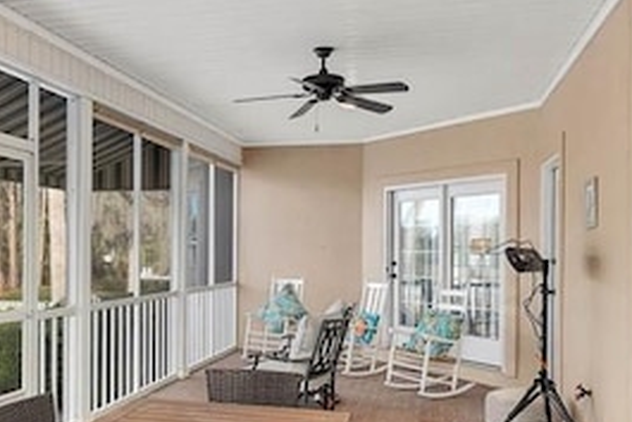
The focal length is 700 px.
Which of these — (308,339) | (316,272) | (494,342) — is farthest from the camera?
(316,272)

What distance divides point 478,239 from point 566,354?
239 cm

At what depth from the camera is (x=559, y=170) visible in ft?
19.7

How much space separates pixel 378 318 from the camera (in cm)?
798

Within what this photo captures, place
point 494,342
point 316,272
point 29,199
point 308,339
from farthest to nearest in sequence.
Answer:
1. point 316,272
2. point 494,342
3. point 308,339
4. point 29,199

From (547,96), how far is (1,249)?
191 inches

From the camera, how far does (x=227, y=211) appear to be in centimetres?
908

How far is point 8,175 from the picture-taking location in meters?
4.20

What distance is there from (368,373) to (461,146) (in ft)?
8.80

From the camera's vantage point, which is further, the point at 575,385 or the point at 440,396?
the point at 440,396

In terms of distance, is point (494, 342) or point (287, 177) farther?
point (287, 177)

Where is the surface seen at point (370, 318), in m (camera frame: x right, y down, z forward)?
(0.57, 1.22, 7.81)

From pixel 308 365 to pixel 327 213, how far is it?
157 inches

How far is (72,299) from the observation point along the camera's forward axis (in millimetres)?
4823

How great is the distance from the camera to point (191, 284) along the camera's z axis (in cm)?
776

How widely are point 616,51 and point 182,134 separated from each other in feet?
13.7

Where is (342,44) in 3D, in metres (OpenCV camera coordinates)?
(0.15, -1.15, 5.09)

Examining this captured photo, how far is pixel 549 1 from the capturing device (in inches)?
173

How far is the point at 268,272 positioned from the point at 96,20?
5207 mm

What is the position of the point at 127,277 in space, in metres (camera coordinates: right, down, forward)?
(-1.67, 0.59, 5.93)

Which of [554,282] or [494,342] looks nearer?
[554,282]

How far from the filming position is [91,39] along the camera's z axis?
4.79 m

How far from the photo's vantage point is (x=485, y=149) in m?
7.66
